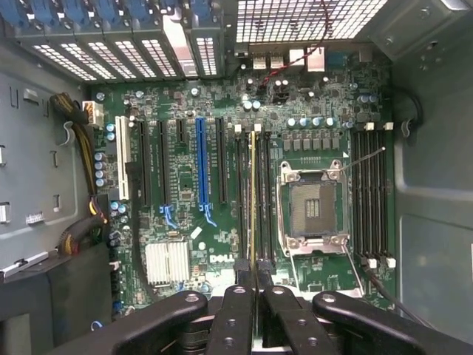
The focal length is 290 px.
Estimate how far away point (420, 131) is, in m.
0.28
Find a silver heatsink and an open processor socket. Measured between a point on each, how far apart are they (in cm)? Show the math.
Silver heatsink: at (166, 260), depth ≈ 30.8 cm
Open processor socket: at (314, 203), depth ≈ 31.3 cm
Difference in the image plane ≈ 16.9 cm
Depth difference = 31.3 − 30.8 = 0.5 cm
Distance = √(difference in the image plane² + depth difference²) = √(16.9² + 0.5²) = 16.9 cm
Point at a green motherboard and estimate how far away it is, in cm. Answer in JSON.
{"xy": [222, 245], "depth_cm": 31.5}
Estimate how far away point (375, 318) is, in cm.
8.9
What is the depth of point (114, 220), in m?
0.31
